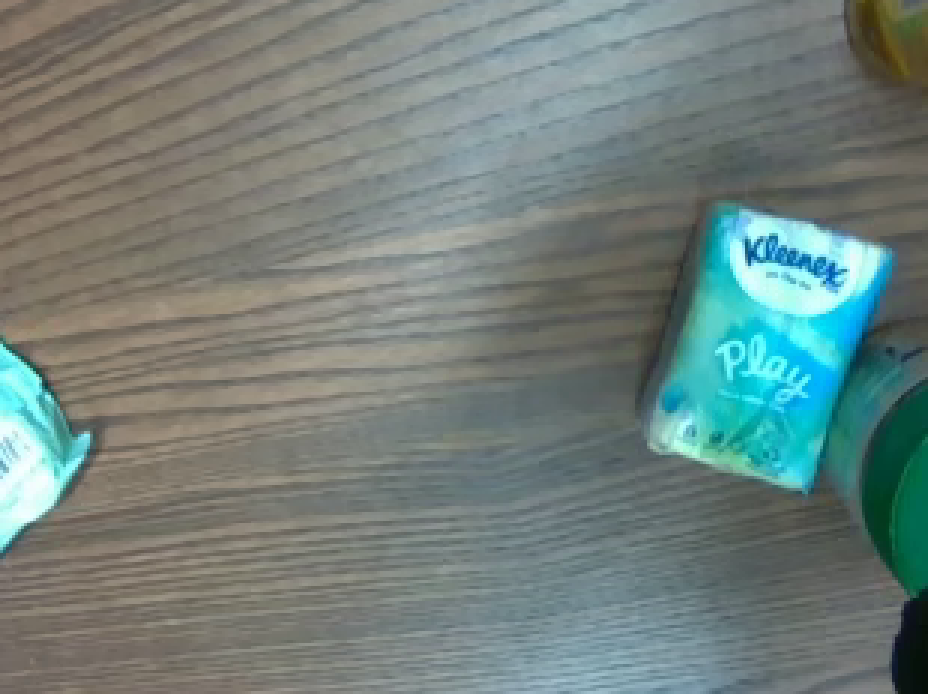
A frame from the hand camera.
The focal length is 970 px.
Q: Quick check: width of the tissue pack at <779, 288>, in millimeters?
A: ~49 millimeters
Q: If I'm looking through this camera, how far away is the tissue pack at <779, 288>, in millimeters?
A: ~266 millimeters
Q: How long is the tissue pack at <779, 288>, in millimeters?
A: ~73 millimeters
